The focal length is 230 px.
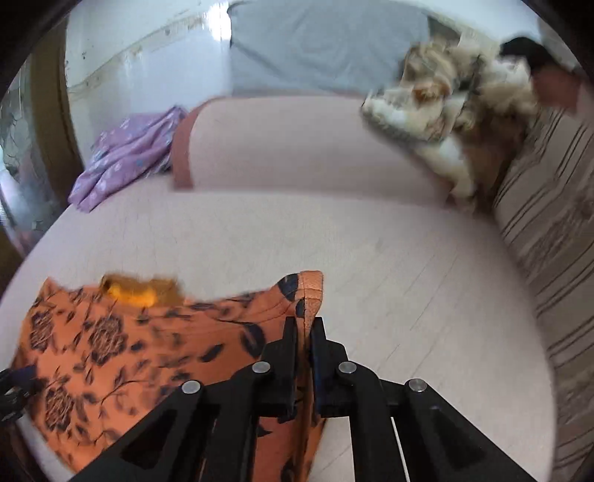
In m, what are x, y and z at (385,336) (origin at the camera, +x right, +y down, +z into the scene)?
(0.091, 0.083, 0.223)

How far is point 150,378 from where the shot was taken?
0.149 m

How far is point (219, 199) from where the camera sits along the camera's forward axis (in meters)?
0.448

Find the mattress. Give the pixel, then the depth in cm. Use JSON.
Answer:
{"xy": [390, 259], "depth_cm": 30.8}

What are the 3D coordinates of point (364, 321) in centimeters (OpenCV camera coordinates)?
(7.0, 6.9, 23.8)

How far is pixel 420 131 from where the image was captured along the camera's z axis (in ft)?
1.149

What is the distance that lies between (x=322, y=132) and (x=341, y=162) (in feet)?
0.243

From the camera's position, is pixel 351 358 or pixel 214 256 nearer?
pixel 351 358

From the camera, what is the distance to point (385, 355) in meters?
0.207

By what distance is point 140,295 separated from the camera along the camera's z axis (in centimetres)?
23.0

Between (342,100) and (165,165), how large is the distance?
0.498 meters

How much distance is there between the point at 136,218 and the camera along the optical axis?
1.303ft

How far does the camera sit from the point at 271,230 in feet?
1.185

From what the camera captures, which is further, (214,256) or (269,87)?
(269,87)

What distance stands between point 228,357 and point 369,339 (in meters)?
0.142

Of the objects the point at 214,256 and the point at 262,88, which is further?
the point at 262,88

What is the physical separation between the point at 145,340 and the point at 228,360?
0.092m

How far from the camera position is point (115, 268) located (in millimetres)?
288

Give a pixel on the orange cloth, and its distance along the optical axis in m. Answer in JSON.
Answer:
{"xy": [148, 333], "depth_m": 0.180}
